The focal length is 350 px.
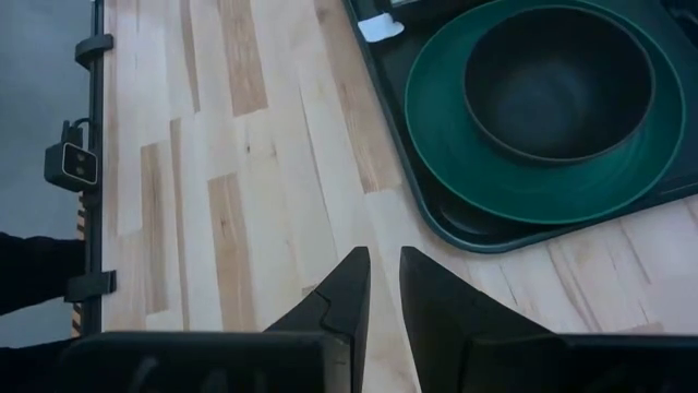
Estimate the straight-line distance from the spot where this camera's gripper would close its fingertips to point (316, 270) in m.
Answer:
0.263

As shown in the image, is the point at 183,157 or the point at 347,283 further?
the point at 183,157

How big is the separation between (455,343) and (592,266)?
0.328 m

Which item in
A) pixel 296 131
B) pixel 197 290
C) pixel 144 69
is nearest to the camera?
pixel 197 290

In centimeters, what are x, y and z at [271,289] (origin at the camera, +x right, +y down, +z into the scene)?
(-8.1, 9.3, 36.4)

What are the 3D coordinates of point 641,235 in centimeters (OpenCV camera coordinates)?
(26.7, 3.3, 32.1)

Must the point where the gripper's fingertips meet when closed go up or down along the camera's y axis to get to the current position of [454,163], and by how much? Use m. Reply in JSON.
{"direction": "up", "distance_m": 0.054}

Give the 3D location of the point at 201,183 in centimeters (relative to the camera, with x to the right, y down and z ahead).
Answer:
(-17.5, -1.8, 41.5)

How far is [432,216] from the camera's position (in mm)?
345

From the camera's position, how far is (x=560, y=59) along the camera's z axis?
0.342 meters

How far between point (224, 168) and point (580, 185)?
374 mm

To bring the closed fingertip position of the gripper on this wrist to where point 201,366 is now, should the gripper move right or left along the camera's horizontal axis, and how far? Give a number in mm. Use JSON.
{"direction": "left", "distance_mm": 26}

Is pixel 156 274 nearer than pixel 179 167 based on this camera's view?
Yes

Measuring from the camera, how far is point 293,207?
1.270ft

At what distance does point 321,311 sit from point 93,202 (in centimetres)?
47.6

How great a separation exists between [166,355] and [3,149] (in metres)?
2.195

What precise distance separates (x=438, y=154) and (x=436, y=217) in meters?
0.064

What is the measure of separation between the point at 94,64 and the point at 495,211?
22.52 inches

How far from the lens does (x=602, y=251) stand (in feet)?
1.060

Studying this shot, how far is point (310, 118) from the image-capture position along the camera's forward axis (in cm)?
41.9

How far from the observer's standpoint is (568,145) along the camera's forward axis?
0.316 meters

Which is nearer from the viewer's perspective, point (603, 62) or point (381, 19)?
point (603, 62)

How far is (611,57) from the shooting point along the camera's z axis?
0.315 metres

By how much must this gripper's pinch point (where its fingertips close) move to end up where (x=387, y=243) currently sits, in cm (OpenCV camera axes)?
(2.7, 2.7, 25.0)

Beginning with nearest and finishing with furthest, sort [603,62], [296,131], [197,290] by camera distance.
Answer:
[603,62]
[197,290]
[296,131]

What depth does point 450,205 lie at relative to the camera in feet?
1.157

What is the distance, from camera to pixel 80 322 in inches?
15.22
